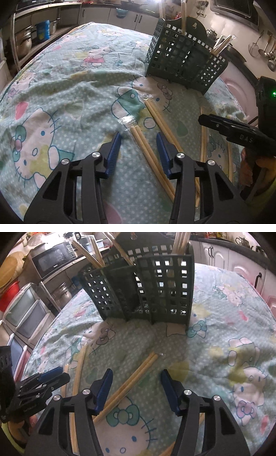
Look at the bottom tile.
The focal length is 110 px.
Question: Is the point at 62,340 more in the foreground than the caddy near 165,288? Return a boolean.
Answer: false

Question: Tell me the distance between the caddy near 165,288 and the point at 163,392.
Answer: around 12.3cm

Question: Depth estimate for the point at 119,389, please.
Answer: around 12.2cm

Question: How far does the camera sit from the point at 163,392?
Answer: around 10.8cm

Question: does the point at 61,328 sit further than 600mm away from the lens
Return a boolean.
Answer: false

